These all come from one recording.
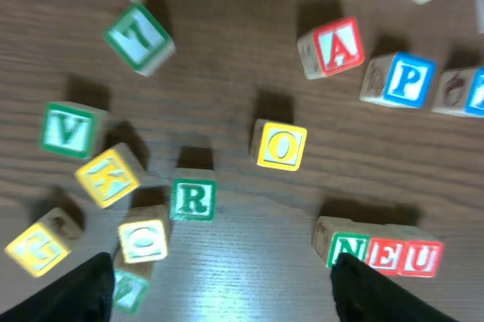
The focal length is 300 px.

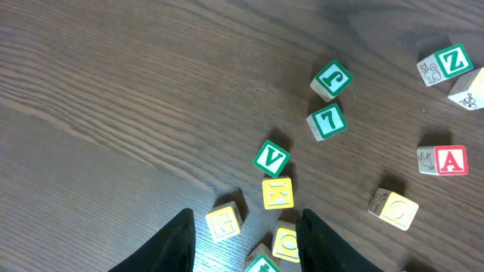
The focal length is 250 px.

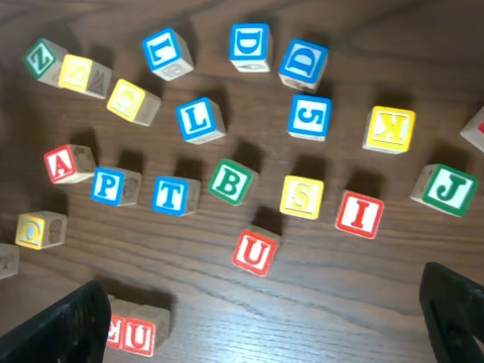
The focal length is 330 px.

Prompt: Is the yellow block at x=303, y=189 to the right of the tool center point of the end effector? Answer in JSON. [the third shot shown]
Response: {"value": true}

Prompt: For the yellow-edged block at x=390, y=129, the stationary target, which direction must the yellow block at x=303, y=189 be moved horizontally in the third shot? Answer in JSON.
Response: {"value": "right"}

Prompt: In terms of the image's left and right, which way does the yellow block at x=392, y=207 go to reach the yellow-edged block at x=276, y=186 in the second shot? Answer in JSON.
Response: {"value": "left"}

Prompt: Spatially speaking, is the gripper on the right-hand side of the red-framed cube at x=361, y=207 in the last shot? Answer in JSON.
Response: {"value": false}

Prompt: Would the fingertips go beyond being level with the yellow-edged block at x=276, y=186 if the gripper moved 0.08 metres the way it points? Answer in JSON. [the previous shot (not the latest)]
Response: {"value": false}

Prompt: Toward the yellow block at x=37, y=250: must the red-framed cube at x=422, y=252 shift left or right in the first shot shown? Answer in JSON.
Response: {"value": "left"}

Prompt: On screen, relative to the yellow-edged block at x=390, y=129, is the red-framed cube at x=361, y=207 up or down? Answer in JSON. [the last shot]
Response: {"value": "down"}

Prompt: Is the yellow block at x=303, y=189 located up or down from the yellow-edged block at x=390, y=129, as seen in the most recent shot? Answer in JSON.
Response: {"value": "down"}

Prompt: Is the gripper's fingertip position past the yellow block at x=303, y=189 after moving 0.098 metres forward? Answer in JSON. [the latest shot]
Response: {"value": false}

